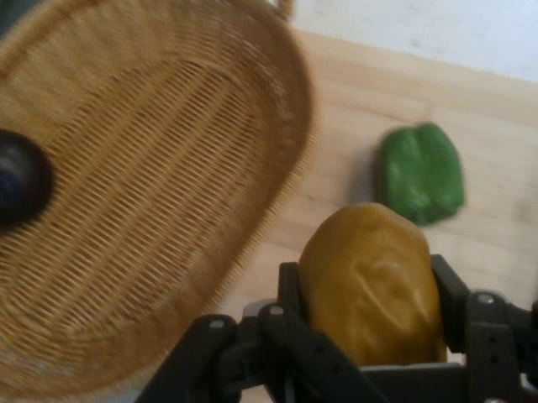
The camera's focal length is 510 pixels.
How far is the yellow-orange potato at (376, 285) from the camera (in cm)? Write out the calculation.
Real size ≈ 4.1 cm
Opposite edges: (302, 296), (434, 277)
Size in the image = √((434 − 302)² + (296 − 277)²) = 133 px
Distance = focal length × real size / size in the image = 510 × 4.1 / 133 = 15.7 cm
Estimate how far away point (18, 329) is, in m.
0.399
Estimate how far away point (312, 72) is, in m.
0.394
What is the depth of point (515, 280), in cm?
42.8
